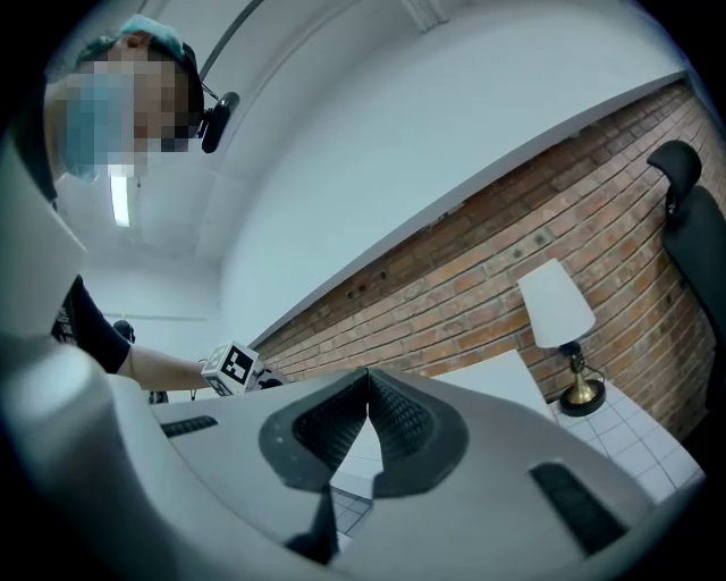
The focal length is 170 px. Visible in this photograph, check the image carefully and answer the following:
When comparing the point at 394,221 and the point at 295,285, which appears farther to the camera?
the point at 295,285

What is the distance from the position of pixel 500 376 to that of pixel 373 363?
0.522 m

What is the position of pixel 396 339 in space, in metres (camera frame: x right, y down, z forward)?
(0.117, 0.213, 0.638)

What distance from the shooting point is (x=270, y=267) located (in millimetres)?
1049

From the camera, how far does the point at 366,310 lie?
2.406ft

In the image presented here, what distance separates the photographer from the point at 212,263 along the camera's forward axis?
7.378ft

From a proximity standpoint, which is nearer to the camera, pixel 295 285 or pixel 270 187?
pixel 295 285

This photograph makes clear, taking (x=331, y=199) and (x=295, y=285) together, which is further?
(x=295, y=285)

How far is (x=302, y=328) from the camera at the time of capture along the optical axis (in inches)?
39.80

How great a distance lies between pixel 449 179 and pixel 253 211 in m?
1.769

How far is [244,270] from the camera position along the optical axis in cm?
142.3

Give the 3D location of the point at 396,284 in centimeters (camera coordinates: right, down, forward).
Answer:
(11.8, -0.2, 66.0)

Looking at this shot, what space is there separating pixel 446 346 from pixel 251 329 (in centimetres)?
140.2

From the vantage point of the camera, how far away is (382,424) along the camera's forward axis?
8.4cm

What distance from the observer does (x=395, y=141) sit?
1.805 ft

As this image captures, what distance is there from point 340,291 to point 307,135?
1.192 meters

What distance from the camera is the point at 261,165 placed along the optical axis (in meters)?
1.390
